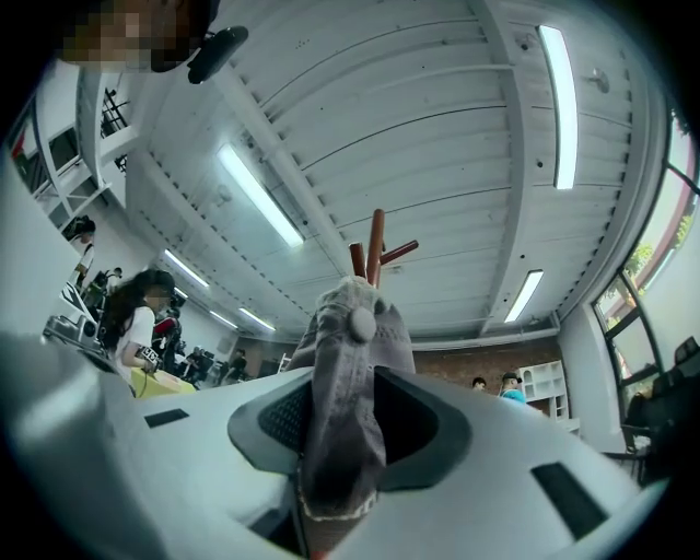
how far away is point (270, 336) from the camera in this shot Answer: It's about 459.7 cm away.
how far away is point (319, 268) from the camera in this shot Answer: It's about 249.8 cm away.
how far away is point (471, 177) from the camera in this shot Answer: It's about 111.2 cm away.
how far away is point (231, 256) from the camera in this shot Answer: It's about 269.4 cm away.
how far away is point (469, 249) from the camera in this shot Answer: It's about 167.4 cm away.
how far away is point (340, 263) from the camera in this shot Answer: It's about 199.9 cm away.
